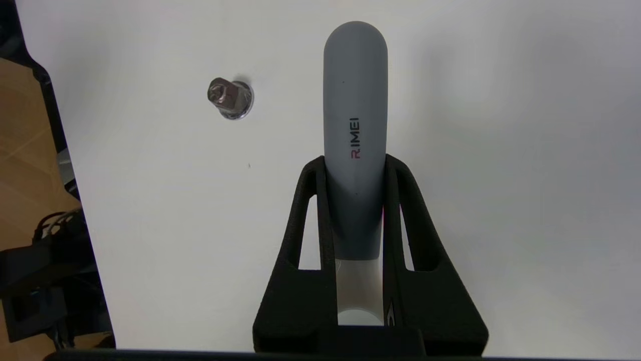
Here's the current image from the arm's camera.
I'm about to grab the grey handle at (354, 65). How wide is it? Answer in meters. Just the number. 0.025
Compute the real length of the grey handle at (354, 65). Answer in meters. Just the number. 0.097
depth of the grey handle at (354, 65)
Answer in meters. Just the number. 0.124
